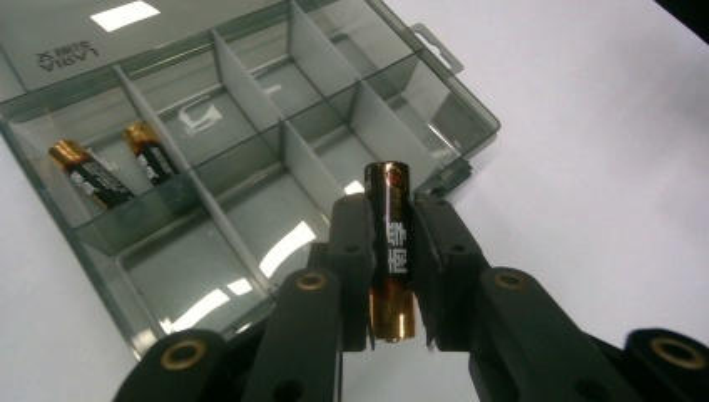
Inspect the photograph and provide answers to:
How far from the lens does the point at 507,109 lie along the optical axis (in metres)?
0.261

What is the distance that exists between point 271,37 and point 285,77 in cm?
3.0

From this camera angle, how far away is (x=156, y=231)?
176mm

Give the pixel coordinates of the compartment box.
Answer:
(253, 126)

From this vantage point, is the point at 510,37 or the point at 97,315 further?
the point at 510,37

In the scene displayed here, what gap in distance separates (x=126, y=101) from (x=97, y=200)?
6.4 cm

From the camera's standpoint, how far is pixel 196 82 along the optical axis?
0.212 meters

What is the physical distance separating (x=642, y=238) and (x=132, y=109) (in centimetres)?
33.0

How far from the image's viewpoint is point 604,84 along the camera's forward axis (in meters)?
0.295

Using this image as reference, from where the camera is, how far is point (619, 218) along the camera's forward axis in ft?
0.809

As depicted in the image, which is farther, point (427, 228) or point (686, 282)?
point (686, 282)

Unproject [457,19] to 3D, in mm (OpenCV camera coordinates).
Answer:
(81, -144, 286)

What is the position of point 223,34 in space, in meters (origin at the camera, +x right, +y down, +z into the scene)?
(-0.068, -0.086, 0.187)

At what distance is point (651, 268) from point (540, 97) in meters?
0.139

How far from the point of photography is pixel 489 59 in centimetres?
27.6

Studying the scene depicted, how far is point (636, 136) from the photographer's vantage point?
0.922 ft

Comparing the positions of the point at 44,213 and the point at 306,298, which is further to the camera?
the point at 44,213

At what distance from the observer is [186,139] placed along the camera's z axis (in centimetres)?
19.9
